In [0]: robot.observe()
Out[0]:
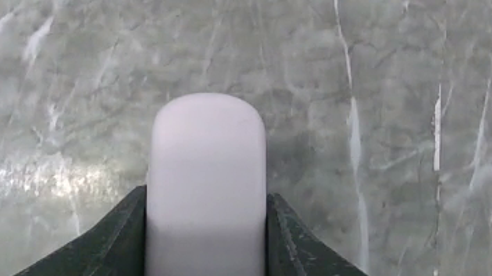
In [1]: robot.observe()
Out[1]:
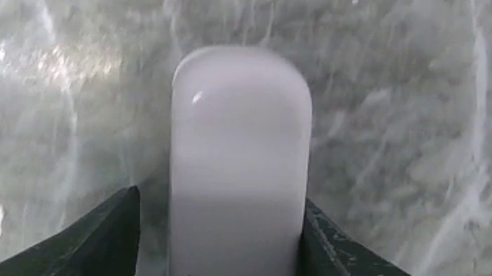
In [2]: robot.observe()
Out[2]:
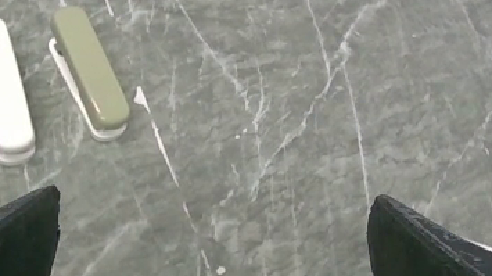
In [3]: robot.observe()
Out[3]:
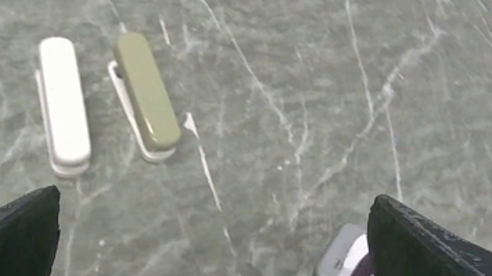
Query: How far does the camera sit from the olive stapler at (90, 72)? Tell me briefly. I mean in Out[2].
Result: Approximately 418 mm.
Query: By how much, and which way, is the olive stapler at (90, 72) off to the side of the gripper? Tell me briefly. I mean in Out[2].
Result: 107 mm left, approximately.
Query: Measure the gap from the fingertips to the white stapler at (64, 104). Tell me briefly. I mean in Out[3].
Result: 295 mm away.
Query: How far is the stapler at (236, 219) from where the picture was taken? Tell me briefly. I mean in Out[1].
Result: Close to 111 mm.
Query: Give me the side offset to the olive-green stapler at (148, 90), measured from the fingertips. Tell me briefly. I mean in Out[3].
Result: 67 mm left to line up with the olive-green stapler at (148, 90).
